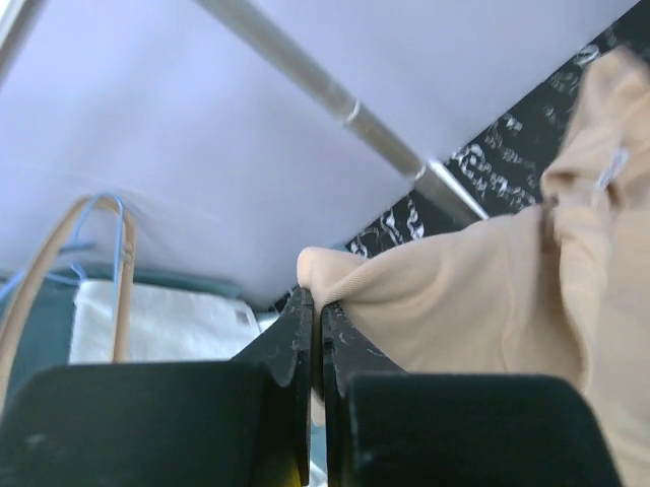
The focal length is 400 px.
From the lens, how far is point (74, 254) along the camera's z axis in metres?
0.508

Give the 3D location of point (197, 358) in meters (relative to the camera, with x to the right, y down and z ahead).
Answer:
(-0.186, 0.161, 0.570)

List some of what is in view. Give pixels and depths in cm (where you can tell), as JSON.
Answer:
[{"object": "metal pole", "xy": [335, 96], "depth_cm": 27.6}, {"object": "white cloth", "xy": [163, 320], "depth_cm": 55.3}, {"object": "beige shirt", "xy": [488, 294]}]

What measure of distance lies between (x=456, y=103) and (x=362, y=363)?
0.581 metres

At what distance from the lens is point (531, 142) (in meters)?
0.580

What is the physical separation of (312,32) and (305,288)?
381 millimetres

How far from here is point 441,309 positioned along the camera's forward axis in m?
0.164

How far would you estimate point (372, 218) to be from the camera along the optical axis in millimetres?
701

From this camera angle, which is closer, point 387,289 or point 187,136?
point 387,289

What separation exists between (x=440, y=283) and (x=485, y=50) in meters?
0.488

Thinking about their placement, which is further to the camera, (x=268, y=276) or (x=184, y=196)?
(x=268, y=276)

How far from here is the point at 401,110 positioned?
0.551 metres

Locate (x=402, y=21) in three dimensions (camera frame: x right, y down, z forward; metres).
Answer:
(0.088, -0.261, 0.454)

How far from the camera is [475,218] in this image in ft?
1.495

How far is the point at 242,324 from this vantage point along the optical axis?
668mm

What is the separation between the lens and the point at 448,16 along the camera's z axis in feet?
1.545

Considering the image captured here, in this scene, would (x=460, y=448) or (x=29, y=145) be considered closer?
(x=460, y=448)

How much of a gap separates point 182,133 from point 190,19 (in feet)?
0.404
